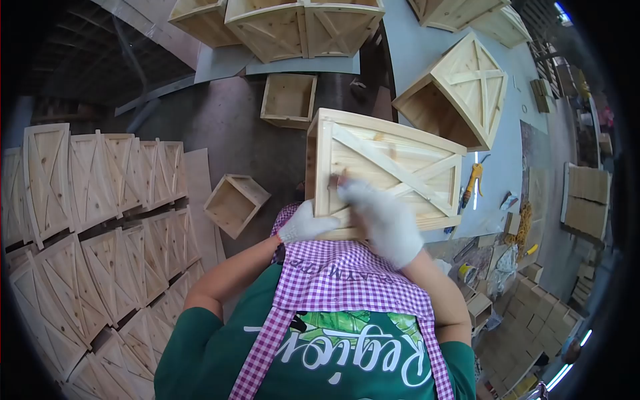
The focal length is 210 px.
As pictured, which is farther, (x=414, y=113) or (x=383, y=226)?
(x=414, y=113)

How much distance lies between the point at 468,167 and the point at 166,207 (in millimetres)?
1496

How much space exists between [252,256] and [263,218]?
1.07 meters

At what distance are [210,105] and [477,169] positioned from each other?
156.8cm

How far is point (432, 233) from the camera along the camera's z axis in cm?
65.2

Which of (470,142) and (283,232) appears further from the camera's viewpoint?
(470,142)

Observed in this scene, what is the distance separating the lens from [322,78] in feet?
3.84

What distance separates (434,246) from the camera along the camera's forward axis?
67.4 cm

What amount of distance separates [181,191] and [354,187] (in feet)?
3.95

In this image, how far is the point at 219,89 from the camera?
1173 mm

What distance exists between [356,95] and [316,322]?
130.1cm

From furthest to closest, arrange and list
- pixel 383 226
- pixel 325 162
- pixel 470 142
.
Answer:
pixel 470 142 > pixel 325 162 > pixel 383 226

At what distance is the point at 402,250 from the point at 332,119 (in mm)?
243

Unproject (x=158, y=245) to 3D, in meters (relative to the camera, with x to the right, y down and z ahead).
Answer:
(-0.821, 0.212, 0.830)

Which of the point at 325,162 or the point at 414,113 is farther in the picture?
the point at 414,113

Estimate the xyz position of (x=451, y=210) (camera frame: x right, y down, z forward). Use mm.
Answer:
(330, 14, 415)

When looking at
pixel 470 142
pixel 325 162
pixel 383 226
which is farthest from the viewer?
pixel 470 142

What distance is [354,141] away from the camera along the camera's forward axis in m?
0.34

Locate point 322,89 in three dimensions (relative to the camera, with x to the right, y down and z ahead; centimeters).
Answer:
(5.5, -75.4, 118.9)

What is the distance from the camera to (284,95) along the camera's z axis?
990 mm

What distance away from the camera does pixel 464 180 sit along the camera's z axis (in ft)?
1.98

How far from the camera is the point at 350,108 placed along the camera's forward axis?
1.22 meters

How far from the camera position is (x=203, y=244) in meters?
1.22
